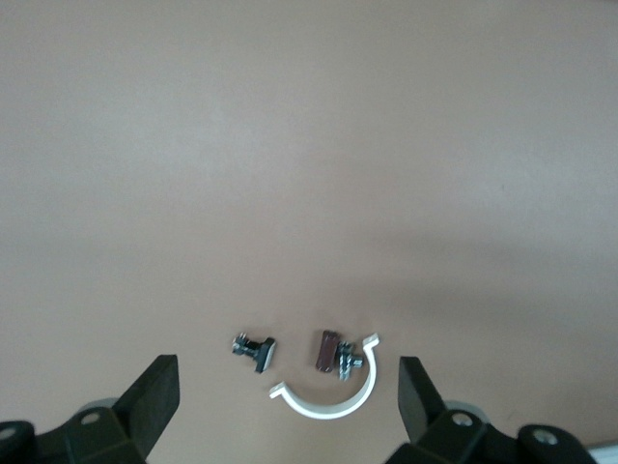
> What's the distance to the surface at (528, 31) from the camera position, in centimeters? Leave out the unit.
54.4
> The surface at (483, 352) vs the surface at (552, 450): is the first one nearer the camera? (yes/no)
No.
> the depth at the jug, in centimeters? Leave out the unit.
Not in frame.
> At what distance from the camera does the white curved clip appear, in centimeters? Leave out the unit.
61.5
